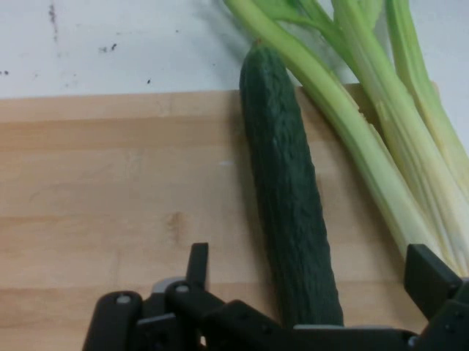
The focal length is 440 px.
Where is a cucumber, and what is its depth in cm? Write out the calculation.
Location: (289, 200)
Edges: (257, 192), (315, 180)
Size in pixels = √((315 − 257)² + (192 − 180)²) = 59 px
Physical size ≈ 3.5 cm
Depth = focal length × physical size ÷ size in pixels = 440 × 3.5 ÷ 59 = 26.1 cm
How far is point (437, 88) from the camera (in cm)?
32.7
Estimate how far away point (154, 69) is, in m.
0.35
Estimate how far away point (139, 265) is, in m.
0.28
